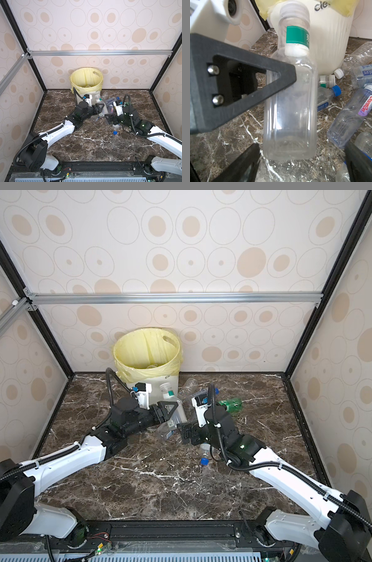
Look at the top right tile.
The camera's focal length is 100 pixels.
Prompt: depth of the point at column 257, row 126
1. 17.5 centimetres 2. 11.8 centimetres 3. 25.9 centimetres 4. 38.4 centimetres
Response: 4.

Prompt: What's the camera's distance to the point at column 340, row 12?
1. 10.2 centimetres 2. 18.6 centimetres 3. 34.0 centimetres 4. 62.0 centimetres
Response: 2.

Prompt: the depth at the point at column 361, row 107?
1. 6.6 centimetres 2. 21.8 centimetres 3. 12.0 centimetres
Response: 2.

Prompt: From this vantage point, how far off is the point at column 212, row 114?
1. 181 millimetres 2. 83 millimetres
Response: 2.

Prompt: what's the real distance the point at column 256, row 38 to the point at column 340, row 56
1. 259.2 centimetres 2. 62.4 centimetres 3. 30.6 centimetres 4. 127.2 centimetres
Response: 2.

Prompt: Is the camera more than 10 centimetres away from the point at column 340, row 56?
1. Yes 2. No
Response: 1.

